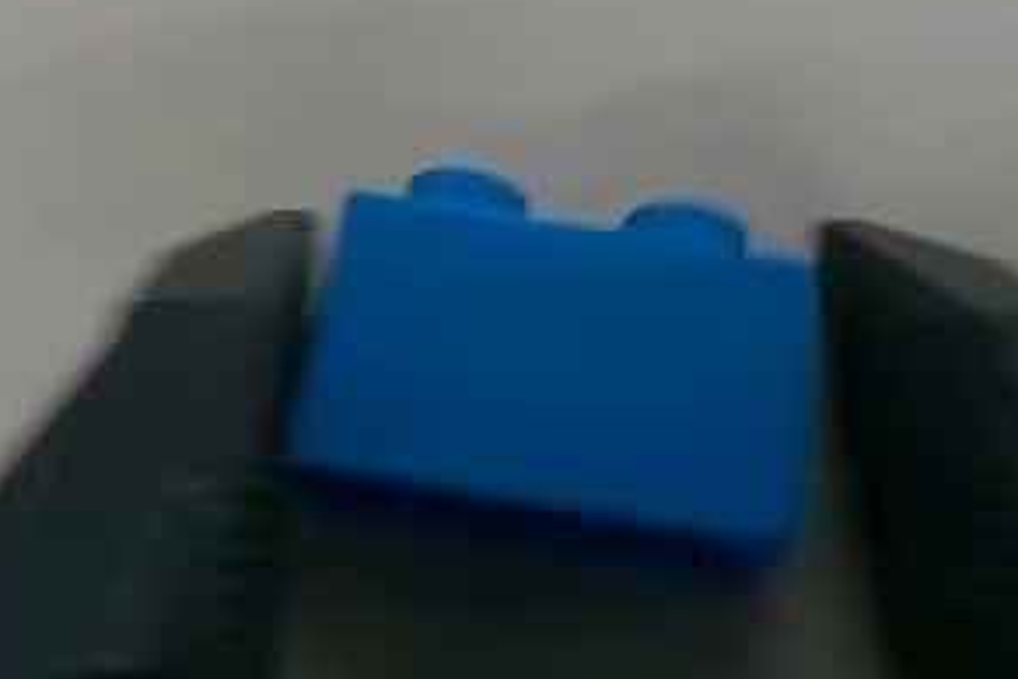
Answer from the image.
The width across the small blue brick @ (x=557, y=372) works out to 2.0 cm.
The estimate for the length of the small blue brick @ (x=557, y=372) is 3.2 cm.
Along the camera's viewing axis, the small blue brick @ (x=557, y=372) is 8.9 cm out.
